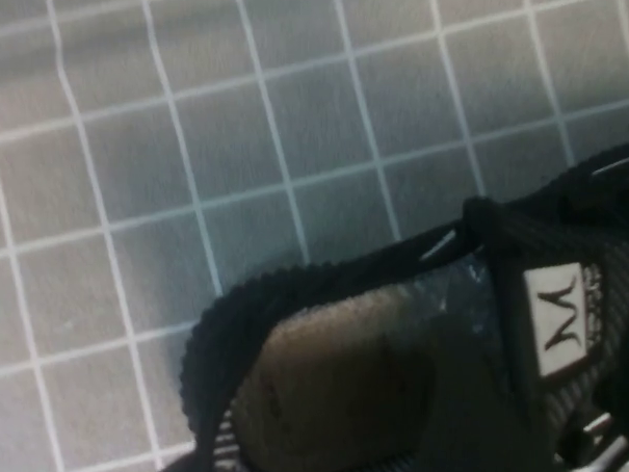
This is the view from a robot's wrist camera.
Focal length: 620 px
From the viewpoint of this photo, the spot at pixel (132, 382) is 25.3 cm away.
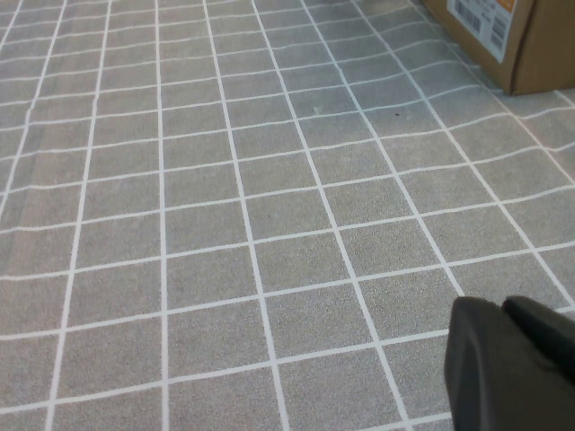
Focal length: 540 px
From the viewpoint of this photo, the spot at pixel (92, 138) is 38.7 cm away.
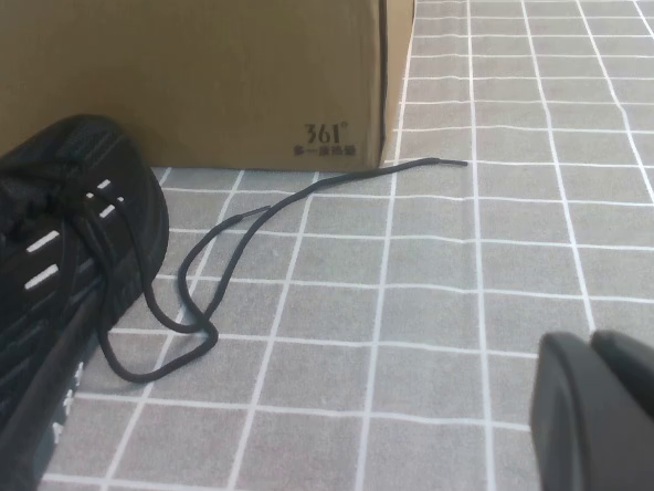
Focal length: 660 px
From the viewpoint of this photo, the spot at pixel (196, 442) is 26.4 cm away.
